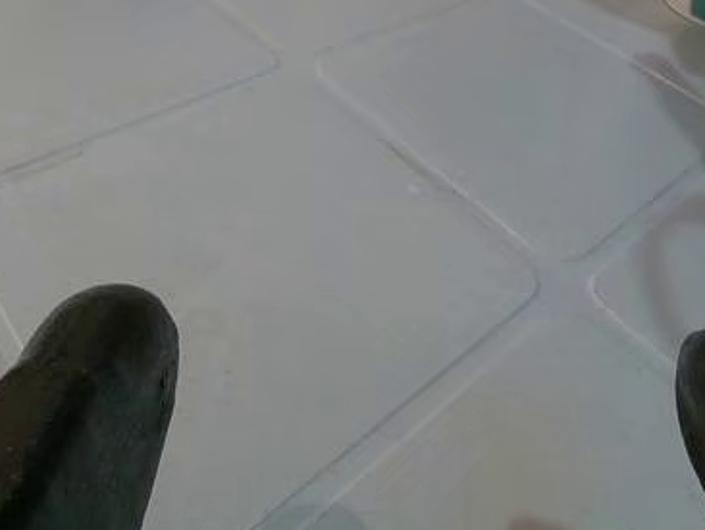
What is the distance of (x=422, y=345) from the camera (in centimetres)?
15.7

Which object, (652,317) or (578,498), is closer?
(578,498)

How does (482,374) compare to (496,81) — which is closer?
(482,374)

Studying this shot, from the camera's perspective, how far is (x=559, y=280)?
17.6cm

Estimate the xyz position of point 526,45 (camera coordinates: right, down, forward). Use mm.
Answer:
(59, -74, 264)

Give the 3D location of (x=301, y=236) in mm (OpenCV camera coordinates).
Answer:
(-11, -7, 178)

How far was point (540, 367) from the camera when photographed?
155 millimetres

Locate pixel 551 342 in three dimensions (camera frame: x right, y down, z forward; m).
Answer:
(0.042, 0.016, 0.161)

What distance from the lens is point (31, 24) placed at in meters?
0.240

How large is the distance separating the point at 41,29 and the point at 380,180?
0.383ft

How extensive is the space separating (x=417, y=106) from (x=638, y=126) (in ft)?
0.219

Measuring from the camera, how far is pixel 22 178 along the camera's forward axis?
0.183 meters

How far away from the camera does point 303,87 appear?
22.7cm

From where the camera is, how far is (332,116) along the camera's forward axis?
217 mm

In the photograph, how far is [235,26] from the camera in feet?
0.830

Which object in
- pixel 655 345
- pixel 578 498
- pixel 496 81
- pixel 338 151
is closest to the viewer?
pixel 578 498

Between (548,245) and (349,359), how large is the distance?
62 mm

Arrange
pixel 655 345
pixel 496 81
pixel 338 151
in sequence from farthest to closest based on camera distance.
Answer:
pixel 496 81, pixel 338 151, pixel 655 345

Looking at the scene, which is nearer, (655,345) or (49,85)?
(655,345)

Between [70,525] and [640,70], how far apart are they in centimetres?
24.2

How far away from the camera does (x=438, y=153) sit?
209 mm

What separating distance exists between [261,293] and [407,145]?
69mm

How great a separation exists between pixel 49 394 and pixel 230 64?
0.176 meters
